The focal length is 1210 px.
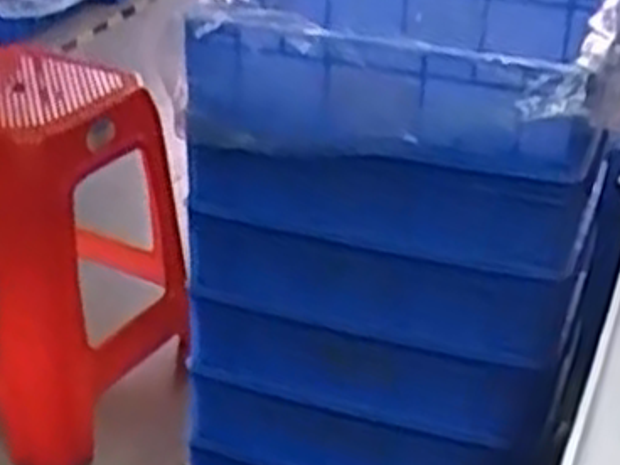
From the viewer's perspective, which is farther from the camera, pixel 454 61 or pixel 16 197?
pixel 16 197

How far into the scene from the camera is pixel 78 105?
1678 mm

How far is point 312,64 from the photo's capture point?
3.943 feet

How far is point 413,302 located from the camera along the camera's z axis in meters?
1.25

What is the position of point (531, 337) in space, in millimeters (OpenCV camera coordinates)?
(222, 106, 1223)

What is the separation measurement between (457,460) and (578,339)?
18.3cm

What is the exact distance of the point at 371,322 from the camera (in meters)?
1.28

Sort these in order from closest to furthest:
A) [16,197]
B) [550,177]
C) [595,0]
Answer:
[550,177] → [595,0] → [16,197]

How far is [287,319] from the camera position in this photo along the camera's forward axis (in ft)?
4.32

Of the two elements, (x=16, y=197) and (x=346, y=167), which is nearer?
(x=346, y=167)

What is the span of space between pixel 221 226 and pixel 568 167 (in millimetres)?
382

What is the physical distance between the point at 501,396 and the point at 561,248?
18.1cm

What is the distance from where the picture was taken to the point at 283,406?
136.3cm

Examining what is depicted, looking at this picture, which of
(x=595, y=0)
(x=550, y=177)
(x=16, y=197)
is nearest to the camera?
(x=550, y=177)

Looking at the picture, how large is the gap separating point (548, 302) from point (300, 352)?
0.28 m

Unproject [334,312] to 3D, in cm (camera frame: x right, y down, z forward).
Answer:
(2.6, 8.6, 129.9)

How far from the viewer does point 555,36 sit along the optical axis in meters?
1.44

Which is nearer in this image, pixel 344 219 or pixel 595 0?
pixel 344 219

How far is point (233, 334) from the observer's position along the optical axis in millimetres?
1357

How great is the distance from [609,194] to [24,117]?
0.78m

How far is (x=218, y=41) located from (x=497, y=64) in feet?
0.92

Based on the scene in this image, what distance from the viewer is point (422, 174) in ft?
3.91

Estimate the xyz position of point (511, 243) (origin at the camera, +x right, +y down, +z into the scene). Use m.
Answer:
(0.198, 0.011, 1.195)
